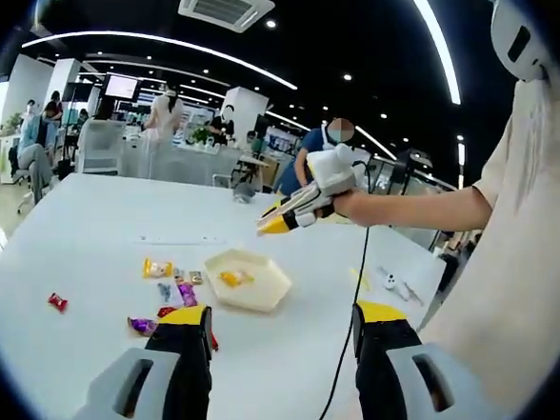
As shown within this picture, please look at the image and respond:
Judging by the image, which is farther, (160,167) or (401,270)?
(160,167)

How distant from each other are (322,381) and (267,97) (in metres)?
6.257

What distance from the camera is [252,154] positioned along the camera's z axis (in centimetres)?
411.6

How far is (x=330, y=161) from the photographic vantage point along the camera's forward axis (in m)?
0.307

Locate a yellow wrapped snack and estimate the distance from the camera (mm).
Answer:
[233, 278], 455 mm

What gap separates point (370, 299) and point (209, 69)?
5922 mm

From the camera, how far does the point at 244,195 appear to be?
104.3 cm

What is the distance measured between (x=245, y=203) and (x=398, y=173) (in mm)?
1885

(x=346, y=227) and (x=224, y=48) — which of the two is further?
(x=224, y=48)

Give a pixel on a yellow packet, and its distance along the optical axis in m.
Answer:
(156, 268), 0.375 m

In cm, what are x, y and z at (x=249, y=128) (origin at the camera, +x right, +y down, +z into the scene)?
(-88.5, -235.4, 543.1)

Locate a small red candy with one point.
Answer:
[56,302]

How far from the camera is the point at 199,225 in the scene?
67.2cm

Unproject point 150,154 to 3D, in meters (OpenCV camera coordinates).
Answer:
(-0.754, -0.326, 0.977)

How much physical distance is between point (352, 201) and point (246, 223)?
1.865ft

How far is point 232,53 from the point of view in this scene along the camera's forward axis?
304.5 cm

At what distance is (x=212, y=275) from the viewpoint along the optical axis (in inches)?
17.38

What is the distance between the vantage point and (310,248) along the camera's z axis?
2.588 feet

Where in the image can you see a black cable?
(340, 361)

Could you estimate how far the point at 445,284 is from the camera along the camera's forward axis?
221.2cm

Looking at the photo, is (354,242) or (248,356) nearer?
(248,356)

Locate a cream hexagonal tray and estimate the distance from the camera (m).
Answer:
(266, 289), 0.469 m
